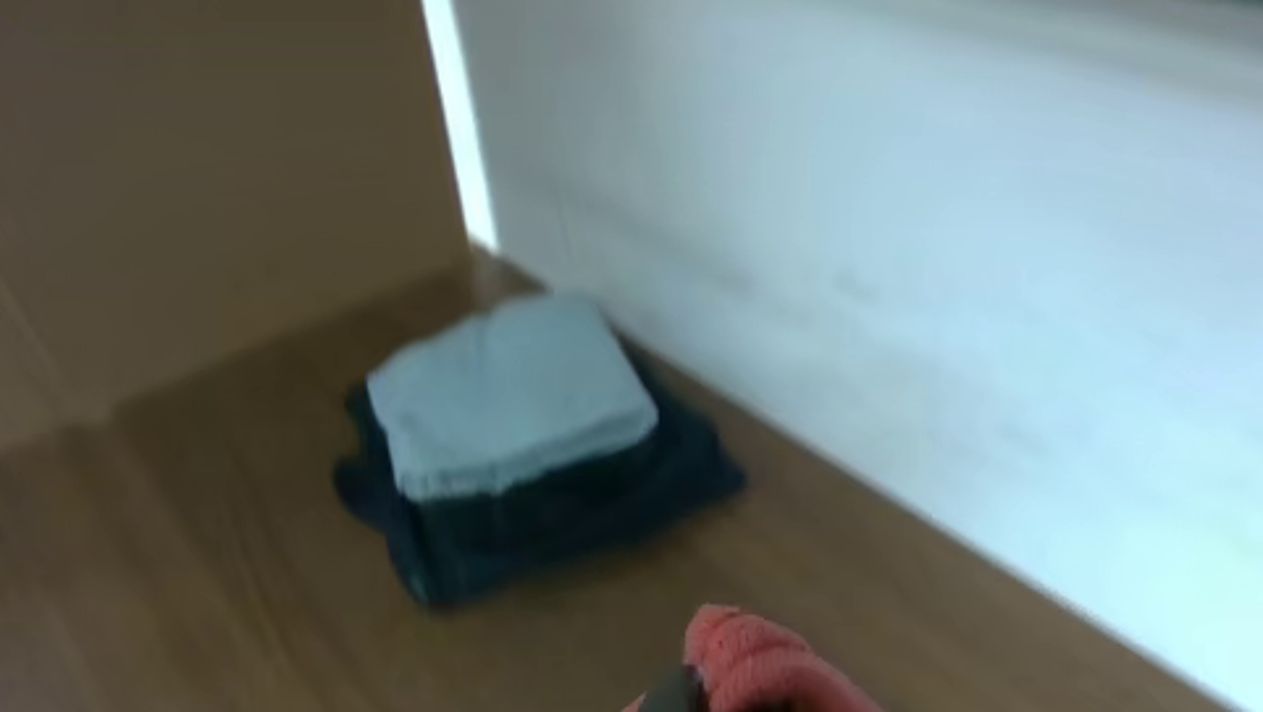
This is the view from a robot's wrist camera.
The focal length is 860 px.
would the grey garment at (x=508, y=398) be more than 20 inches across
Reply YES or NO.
NO
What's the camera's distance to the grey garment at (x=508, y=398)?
Around 67.7 centimetres
